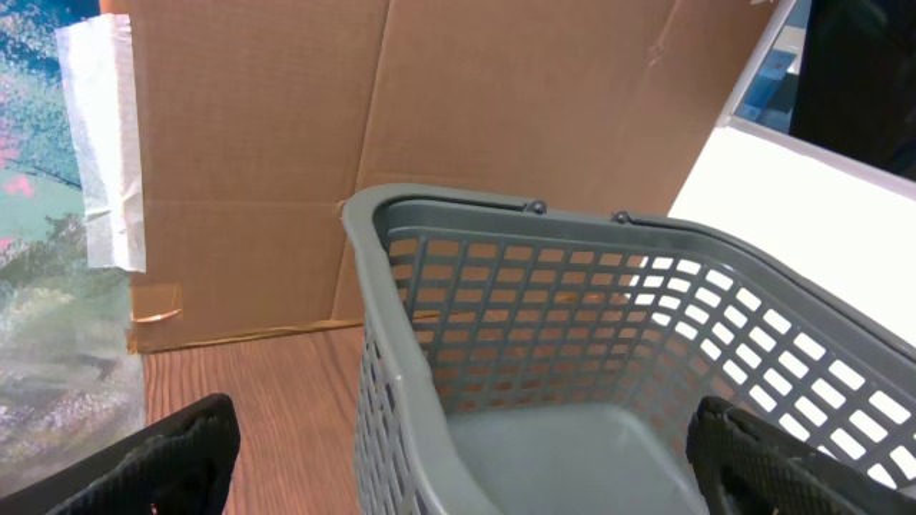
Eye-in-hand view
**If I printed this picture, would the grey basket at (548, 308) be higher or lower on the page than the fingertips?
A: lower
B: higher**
B

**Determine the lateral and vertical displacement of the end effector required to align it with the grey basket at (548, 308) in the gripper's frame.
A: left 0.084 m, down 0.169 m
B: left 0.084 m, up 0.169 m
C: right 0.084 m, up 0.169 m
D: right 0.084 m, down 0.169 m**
D

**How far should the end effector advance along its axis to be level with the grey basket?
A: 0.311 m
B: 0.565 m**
A

